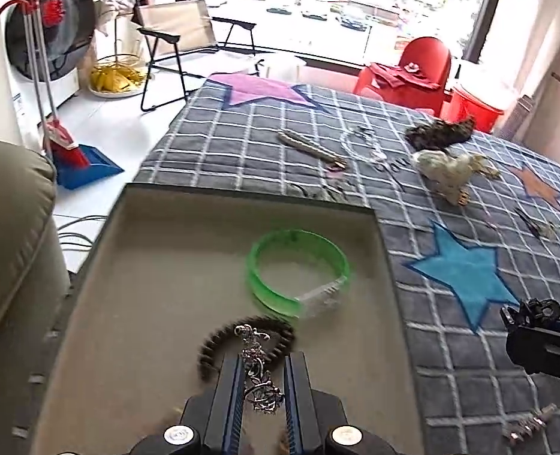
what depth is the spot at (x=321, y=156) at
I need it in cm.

The spot at (x=321, y=156) sits about 42.3cm away.

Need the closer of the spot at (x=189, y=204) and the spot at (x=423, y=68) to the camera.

The spot at (x=189, y=204) is nearer the lens.

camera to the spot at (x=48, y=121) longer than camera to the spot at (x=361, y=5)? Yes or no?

No.

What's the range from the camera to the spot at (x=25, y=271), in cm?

The camera is 39.6cm from the spot at (x=25, y=271).

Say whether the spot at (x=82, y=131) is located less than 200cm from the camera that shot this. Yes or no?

Yes.

